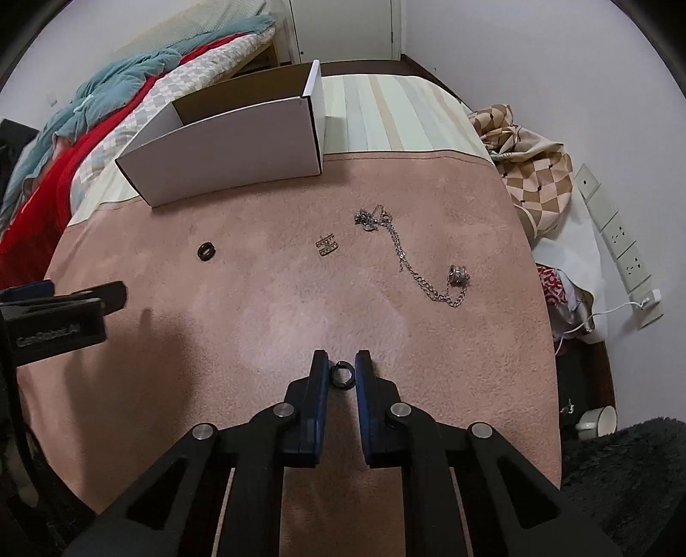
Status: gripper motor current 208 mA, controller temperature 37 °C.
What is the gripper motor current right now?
The gripper motor current is 208 mA.
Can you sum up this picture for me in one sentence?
A black two-jaw gripper holds a small dark ring over a pinkish-brown table surface where an open box and some small jewelry-like items lie, with a bed in the background.
Judging by depth only, is the pink cloth at (300, 309) nearer to the viewer than the spot at pixel (332, 515)?
No.
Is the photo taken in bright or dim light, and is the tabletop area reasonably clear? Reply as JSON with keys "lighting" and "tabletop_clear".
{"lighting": "dim", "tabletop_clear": true}
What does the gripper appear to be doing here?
Picking up a small ring
